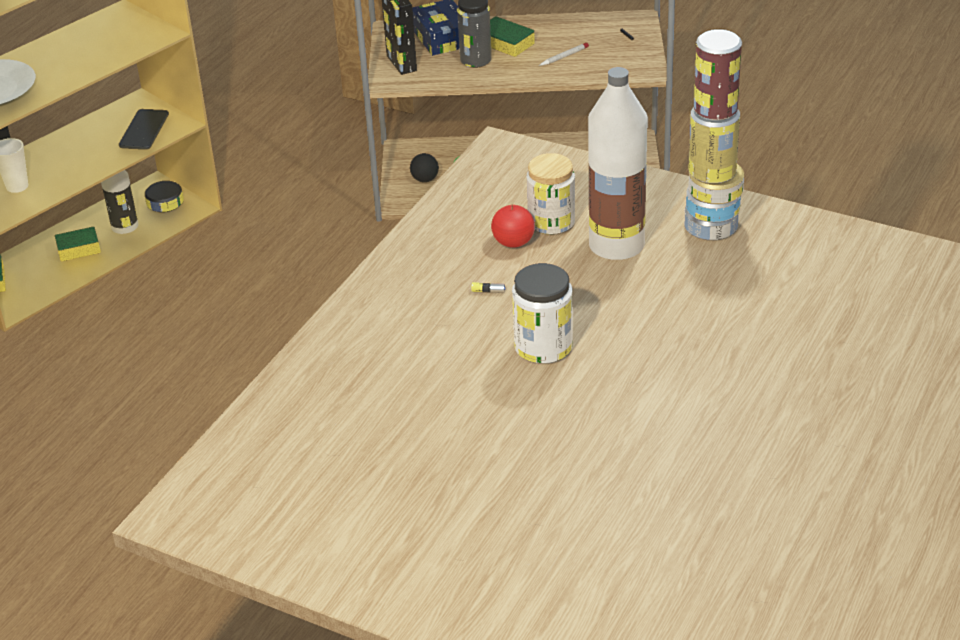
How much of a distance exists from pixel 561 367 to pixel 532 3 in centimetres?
229.1

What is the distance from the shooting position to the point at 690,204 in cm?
269.8

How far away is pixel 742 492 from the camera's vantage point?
7.499ft

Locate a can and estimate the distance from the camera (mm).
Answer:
(717,75), 2538 mm

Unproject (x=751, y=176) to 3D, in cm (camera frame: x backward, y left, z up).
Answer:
(-393.1, -61.9, 32.7)

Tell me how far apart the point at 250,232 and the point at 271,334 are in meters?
0.370

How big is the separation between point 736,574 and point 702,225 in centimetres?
70.5

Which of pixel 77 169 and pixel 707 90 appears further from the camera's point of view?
pixel 77 169

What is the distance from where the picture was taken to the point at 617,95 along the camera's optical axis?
2534 millimetres

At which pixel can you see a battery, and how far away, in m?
[488,287], 2.632 m

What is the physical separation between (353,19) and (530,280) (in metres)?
1.817

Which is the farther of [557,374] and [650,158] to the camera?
[650,158]

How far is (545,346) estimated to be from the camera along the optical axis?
247.9 centimetres

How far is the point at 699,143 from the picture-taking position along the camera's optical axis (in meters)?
2.618

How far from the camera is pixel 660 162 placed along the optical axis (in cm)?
399.1

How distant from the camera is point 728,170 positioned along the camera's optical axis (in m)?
2.644

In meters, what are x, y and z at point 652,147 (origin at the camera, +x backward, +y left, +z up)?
(-4.019, -0.402, 0.402)

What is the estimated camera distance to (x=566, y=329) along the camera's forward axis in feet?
8.134

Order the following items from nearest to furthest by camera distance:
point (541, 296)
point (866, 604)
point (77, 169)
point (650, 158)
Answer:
point (866, 604) → point (541, 296) → point (77, 169) → point (650, 158)
